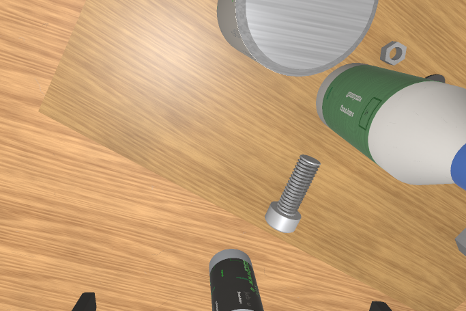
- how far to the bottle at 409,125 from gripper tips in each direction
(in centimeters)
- Right 10.1 cm; up 2.6 cm; forward 9.9 cm
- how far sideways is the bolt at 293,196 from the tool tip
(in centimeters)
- Right 7.2 cm
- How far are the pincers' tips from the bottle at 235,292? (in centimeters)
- Approx. 21.3 cm
